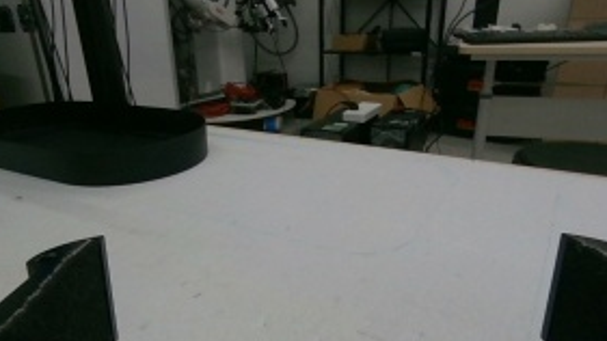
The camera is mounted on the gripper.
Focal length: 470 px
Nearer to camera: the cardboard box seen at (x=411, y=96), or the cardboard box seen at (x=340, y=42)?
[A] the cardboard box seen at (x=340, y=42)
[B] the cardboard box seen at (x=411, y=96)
B
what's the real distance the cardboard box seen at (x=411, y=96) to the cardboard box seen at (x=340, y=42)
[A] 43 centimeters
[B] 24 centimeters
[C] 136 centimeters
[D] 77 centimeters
D
